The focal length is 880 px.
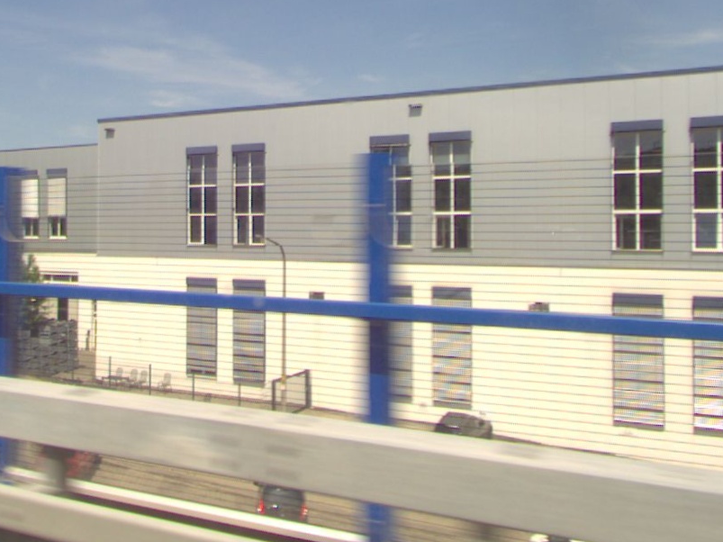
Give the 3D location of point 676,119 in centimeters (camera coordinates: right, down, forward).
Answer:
(1280, -614, 3942)

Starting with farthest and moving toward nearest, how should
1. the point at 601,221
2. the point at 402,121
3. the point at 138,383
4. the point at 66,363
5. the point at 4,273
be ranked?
the point at 66,363, the point at 138,383, the point at 402,121, the point at 601,221, the point at 4,273

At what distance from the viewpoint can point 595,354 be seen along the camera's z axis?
4095 cm

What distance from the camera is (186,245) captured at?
161 feet

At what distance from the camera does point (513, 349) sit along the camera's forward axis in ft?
139

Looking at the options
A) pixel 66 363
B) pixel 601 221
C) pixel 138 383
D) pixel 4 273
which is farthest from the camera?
pixel 66 363

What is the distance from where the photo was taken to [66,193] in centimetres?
6460

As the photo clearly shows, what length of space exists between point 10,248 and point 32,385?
43385 millimetres

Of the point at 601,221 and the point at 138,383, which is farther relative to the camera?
the point at 138,383

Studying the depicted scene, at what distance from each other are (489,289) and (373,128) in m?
9.37

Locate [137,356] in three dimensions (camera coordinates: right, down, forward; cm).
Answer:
(-1303, 483, 5054)

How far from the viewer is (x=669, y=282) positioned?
3977 cm

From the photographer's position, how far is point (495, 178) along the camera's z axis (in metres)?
42.3

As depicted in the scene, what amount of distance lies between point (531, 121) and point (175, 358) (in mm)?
22710

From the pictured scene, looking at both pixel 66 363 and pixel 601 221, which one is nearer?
pixel 601 221

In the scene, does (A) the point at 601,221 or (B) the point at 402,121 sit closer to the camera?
(A) the point at 601,221

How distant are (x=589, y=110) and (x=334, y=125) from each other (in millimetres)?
12085

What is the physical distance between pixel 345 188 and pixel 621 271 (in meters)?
13.2

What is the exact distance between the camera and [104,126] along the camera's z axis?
51015mm

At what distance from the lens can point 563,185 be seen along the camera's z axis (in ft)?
135

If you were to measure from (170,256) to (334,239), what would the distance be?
1022cm

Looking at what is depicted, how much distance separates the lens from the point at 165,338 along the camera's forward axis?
49697 mm

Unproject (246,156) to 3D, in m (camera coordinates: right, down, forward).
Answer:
(-7.64, -7.29, 57.83)
